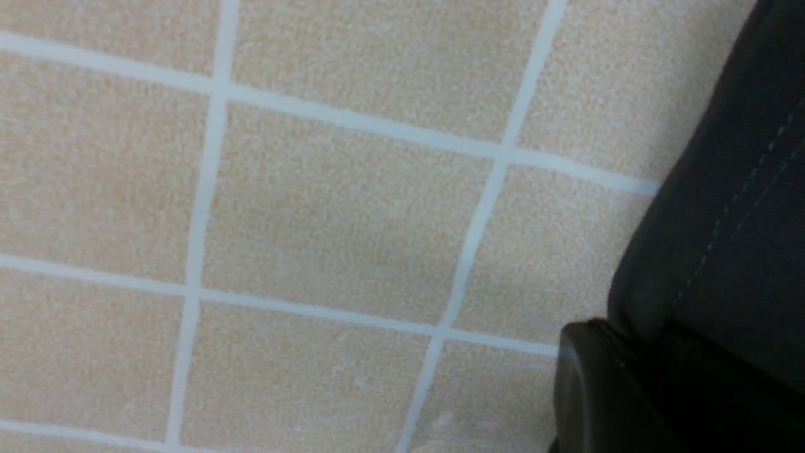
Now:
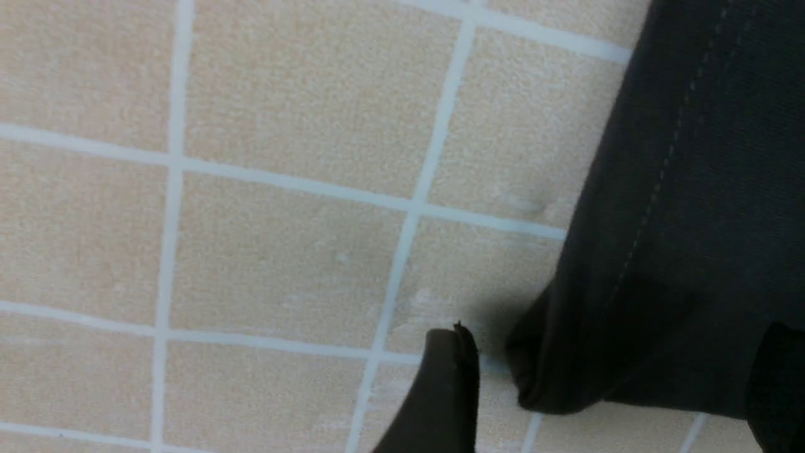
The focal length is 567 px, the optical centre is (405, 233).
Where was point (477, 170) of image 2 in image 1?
[506, 299]
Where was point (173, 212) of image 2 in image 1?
[188, 338]
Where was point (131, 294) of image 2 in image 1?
[142, 414]
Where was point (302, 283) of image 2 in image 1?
[319, 405]
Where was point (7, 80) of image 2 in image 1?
[22, 214]
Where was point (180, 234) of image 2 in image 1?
[194, 358]
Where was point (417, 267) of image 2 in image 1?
[439, 391]
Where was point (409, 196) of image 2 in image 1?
[434, 323]
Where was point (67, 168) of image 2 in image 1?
[81, 296]
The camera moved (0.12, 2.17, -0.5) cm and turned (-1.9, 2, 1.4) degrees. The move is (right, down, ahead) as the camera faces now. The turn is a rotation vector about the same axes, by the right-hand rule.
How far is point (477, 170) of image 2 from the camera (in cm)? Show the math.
Same point in image 1: (506, 299)
Lens distortion: small
With the camera's turn undone = (506, 299) rotated by (1.9, -2, -1.4) degrees = (487, 277)
Shift in y = 277 - 170 = 107 px
Pixels from centre = 277 - 233 = 44 px
Depth = (focal length * move down - pixels from centre * move ahead) / shift = (567 * 2.17 - 44 * (-0.5)) / 107 = (1230.39 - (-22)) / 107 = 1252.39 / 107 = 11.7 cm
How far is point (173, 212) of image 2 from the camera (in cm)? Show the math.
Same point in image 1: (188, 338)
Lens distortion: small
With the camera's turn undone = (188, 338) rotated by (1.9, -2, -1.4) degrees = (169, 326)
Shift in y = 326 - 212 = 114 px
Pixels from centre = 326 - 233 = 93 px
Depth = (focal length * move down - pixels from centre * move ahead) / shift = (567 * 2.17 - 93 * (-0.5)) / 114 = (1230.39 - (-46.5)) / 114 = 1276.89 / 114 = 11.2 cm
